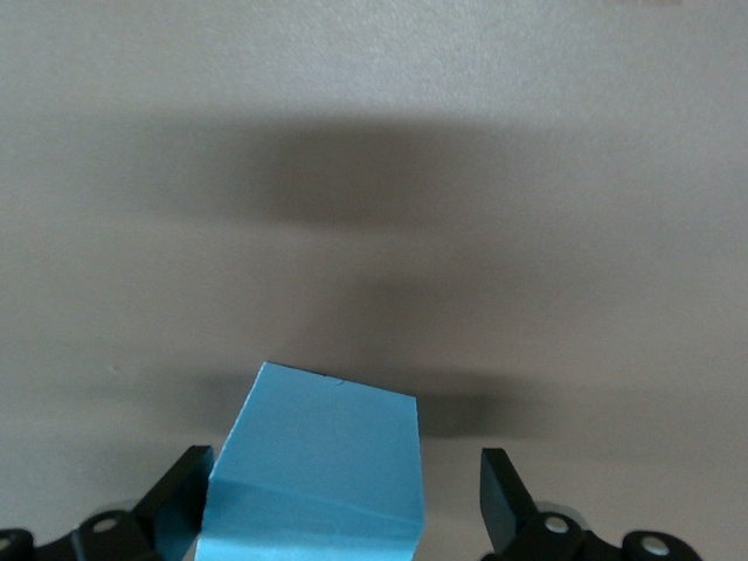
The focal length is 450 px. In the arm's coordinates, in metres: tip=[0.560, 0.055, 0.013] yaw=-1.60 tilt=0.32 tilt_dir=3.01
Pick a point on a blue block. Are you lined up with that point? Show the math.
Blue block: pixel (316, 469)
Spot straight below the gripper: (352, 430)
Error right in the picture ~ -0.007 m
Error up in the picture ~ 0.021 m (measured parallel to the ground, though from here the point appears below the landing spot)
Picture right, in the arm's axes = (cos(yaw), sin(yaw)) = (cos(-1.60), sin(-1.60)) = (-0.029, -1.000)
Picture up, in the arm's axes = (-sin(yaw), cos(yaw)) = (1.000, -0.029)
Move = error right * picture right + error up * picture up = -0.007 * (-0.029, -1.000) + 0.021 * (1.000, -0.029) = (0.021, 0.006) m
Goal = tip + move = (0.560, 0.055) + (0.021, 0.006) = (0.581, 0.061) m
Distance to move = sqrt(0.021**2 + 0.006**2) = 0.022 m
Lined up (within 0.02 m)? 0.022 >= 0.02, so no
